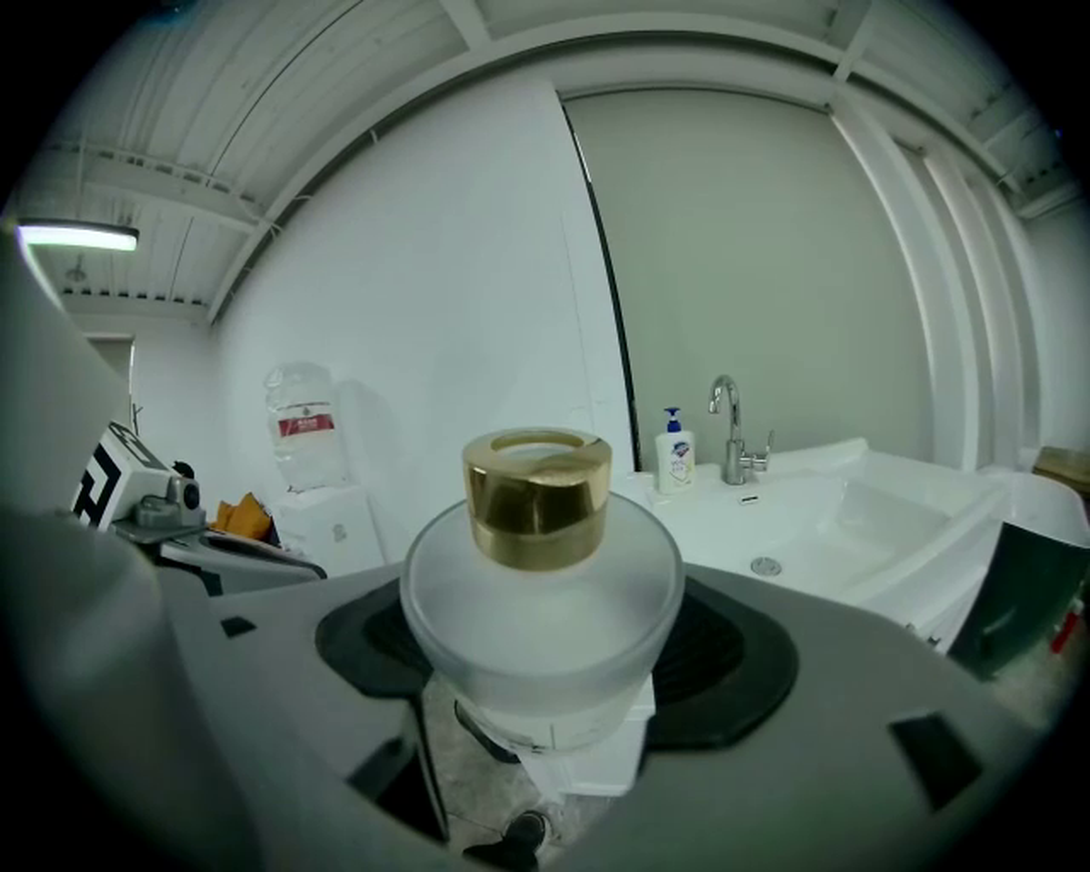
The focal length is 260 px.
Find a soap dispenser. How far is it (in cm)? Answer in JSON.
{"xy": [673, 455], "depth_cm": 54.1}
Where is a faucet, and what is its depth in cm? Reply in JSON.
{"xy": [733, 431], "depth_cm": 52.9}
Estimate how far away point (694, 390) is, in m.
0.721
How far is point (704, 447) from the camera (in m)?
0.728
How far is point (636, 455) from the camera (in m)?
0.713
